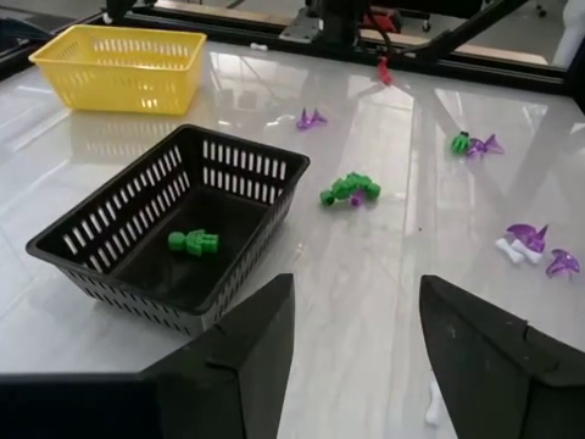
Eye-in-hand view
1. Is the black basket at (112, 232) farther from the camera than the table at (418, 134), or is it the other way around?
table
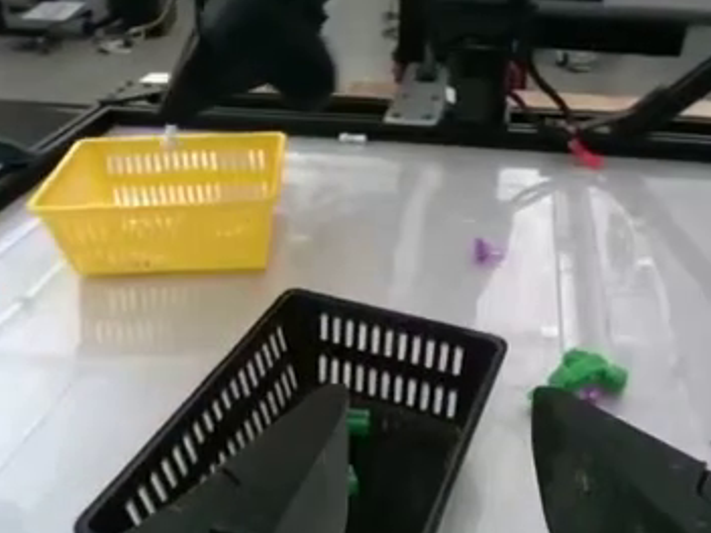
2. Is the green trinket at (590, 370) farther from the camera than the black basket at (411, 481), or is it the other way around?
green trinket
